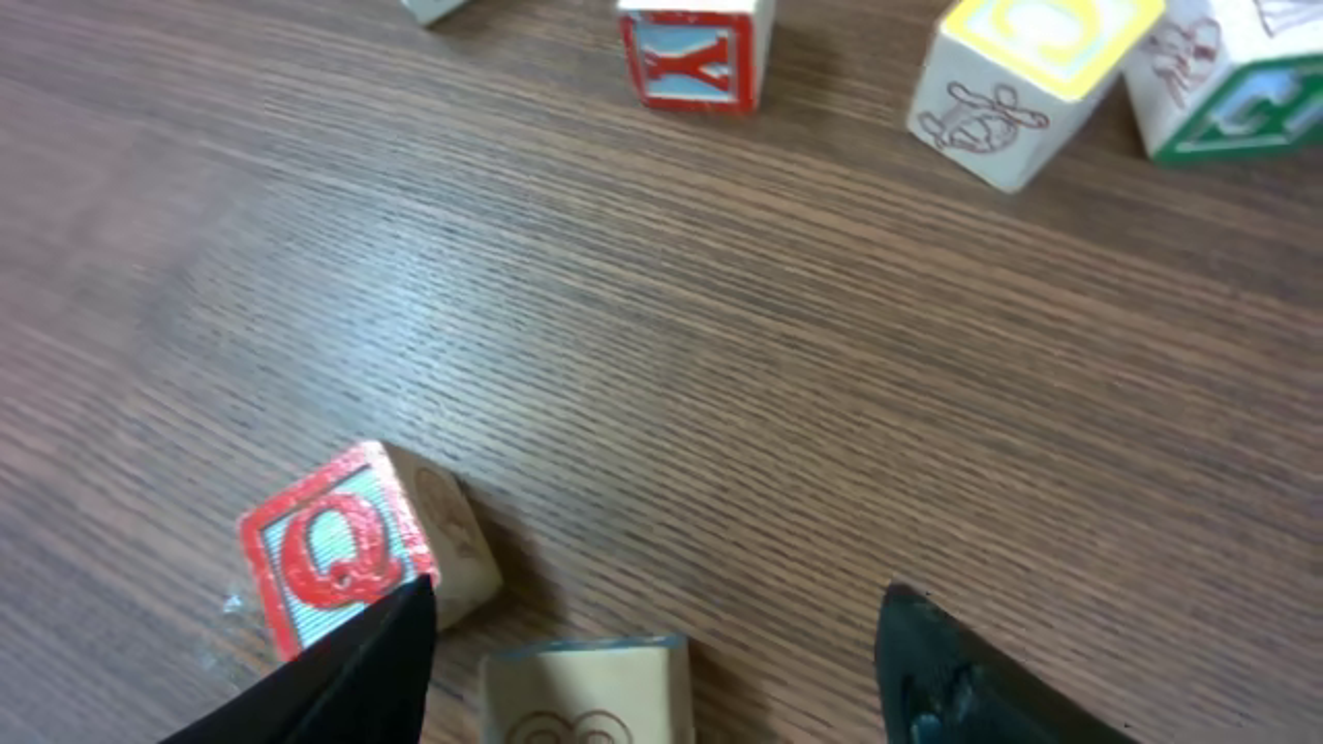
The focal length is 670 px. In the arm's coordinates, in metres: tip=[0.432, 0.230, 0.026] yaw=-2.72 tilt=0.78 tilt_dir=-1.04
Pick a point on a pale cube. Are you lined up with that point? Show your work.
Pale cube: at (590, 691)
Where the gripper would land if lowered straight down: (675, 614)
Gap right in the picture ~ -0.010 m
Gap up in the picture ~ -0.011 m
Picture right, in the arm's axes = (cos(yaw), sin(yaw)) = (cos(-2.72), sin(-2.72)) = (-0.912, -0.409)
Picture up, in the arm's axes = (-sin(yaw), cos(yaw)) = (0.409, -0.912)
Move = gap right * picture right + gap up * picture up = -0.010 * (-0.912, -0.409) + (-0.011) * (0.409, -0.912) = (0.005, 0.014) m
Goal = tip + move = (0.432, 0.230) + (0.005, 0.014) = (0.437, 0.244) m
Distance to move = sqrt(0.005**2 + 0.014**2) = 0.015 m
Lined up (within 0.02 m)? 0.015 < 0.02, so yes
